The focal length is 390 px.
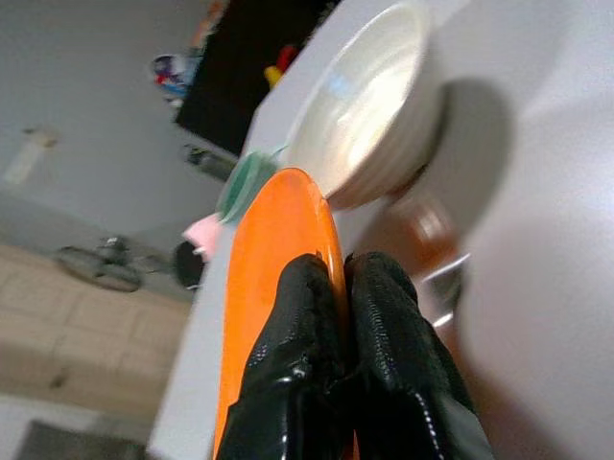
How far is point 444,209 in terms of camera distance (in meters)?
0.231

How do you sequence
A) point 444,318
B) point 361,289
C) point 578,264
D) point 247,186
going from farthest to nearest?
point 247,186 → point 444,318 → point 578,264 → point 361,289

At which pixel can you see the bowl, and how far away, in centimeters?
(369, 114), 30.6 centimeters

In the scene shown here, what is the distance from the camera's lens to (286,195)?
0.181m

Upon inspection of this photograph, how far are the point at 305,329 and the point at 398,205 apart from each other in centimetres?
21.6

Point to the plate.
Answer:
[270, 279]

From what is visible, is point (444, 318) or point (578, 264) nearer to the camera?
point (578, 264)

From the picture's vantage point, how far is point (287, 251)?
175 millimetres

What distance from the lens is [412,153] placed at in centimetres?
23.7

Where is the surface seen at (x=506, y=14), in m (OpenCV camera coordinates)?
(0.131, -0.139, 0.251)

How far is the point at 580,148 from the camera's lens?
171mm

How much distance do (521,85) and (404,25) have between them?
3.21 inches

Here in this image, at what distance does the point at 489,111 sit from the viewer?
22.9 centimetres

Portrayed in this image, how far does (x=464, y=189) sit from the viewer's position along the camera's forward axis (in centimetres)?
22.3

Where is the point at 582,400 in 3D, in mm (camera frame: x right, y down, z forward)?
(98, 61, 136)

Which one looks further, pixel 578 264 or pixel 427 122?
pixel 427 122

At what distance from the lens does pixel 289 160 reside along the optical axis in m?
0.342

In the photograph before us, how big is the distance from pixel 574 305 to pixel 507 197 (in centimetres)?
6.5

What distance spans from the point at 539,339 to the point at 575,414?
2.8cm
